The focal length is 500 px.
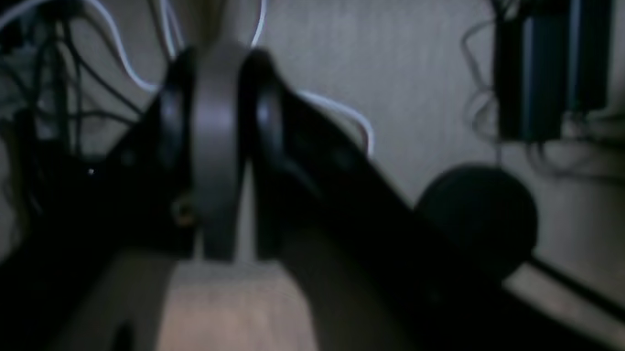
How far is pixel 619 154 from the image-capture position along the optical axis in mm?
830

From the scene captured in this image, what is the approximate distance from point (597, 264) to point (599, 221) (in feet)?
0.237

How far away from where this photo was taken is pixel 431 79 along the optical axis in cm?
70.0

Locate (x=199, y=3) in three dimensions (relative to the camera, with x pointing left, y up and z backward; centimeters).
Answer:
(13.3, 20.4, -56.4)

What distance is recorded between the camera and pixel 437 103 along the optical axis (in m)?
0.721

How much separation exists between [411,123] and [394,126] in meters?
0.025

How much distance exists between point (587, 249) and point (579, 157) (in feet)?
0.497

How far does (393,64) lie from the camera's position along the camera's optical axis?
0.671m

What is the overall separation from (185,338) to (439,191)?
1.433 ft

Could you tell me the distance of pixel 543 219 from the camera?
838 mm

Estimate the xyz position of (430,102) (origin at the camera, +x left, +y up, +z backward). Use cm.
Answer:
(-15.9, 10.2, -71.6)

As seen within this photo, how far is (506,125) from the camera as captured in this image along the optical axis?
29.91 inches

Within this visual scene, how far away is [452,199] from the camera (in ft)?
2.627

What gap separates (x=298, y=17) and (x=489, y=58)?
27.4 cm

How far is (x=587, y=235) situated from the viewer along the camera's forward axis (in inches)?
34.03

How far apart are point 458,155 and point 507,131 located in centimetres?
8.1

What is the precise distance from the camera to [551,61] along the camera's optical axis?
2.439 ft

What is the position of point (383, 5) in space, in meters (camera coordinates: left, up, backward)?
(-0.089, 0.217, -0.636)
